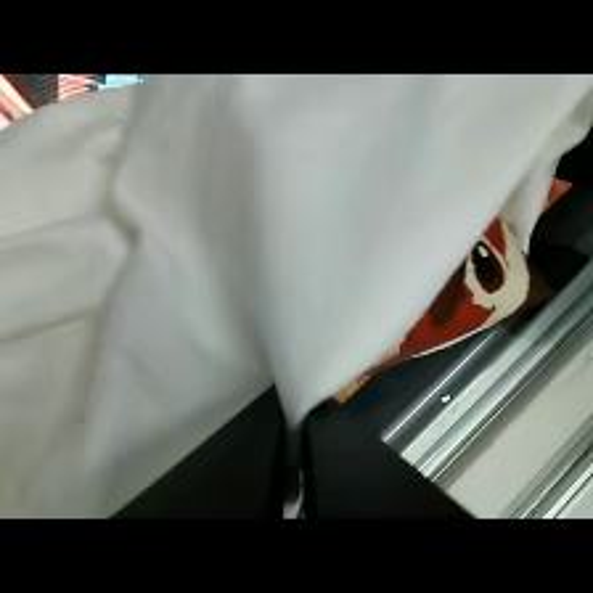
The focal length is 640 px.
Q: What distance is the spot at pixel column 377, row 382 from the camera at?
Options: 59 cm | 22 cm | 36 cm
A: 36 cm
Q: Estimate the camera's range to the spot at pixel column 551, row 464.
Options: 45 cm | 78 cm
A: 45 cm
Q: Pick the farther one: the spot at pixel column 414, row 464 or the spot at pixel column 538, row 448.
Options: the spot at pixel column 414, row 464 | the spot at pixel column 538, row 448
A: the spot at pixel column 538, row 448
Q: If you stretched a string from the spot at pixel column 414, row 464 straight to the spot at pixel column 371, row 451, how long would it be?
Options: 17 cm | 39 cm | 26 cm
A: 26 cm
